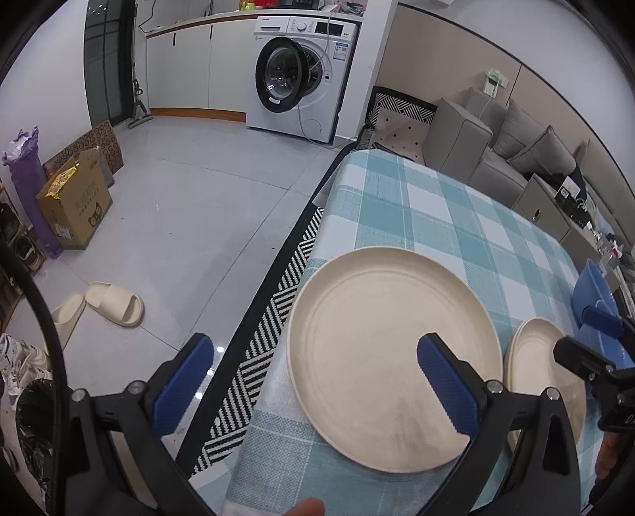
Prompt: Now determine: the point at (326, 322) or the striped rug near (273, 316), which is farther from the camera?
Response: striped rug near (273, 316)

